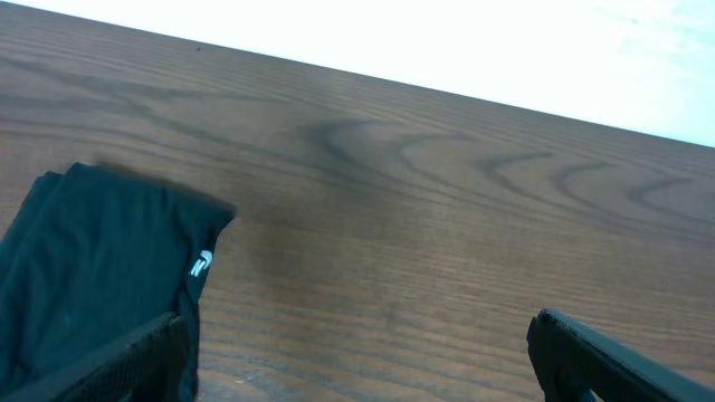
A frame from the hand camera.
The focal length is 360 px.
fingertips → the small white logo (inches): 9.7
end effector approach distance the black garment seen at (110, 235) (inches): 7.1
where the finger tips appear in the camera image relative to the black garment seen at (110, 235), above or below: below
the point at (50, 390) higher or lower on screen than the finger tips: lower
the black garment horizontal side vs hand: left
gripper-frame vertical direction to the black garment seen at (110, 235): down
